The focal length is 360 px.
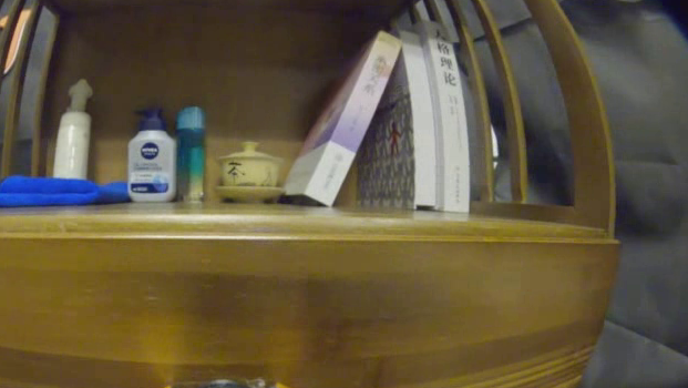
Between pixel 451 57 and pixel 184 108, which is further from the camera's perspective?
pixel 184 108

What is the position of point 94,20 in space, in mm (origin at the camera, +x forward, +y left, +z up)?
(407, 354, 352)

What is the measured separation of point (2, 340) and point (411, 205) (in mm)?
370

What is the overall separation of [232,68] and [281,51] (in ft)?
0.28

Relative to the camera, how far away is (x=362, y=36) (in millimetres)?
557

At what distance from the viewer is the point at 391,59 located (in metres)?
0.37

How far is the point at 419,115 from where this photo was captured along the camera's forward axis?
1.259 ft

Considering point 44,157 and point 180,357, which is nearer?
point 180,357

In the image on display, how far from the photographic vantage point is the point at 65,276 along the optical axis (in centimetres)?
10.1

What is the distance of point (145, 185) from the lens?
0.40 metres

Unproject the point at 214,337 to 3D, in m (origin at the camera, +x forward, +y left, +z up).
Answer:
(0.121, 0.048, -0.064)

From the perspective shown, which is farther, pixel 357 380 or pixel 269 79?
pixel 269 79

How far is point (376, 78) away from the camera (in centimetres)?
36.6

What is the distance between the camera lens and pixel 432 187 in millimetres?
385

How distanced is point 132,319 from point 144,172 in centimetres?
34.4

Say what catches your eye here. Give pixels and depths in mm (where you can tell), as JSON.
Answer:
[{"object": "small lidded cup", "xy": [248, 170], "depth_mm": 405}, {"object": "pump bottle", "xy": [152, 159], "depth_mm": 400}, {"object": "white bottle", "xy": [74, 136], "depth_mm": 356}, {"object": "countertop", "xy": [507, 227]}, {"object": "folded blue cloth", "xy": [48, 192], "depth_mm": 269}]

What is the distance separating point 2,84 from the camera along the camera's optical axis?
0.850ft

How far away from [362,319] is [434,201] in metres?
0.27
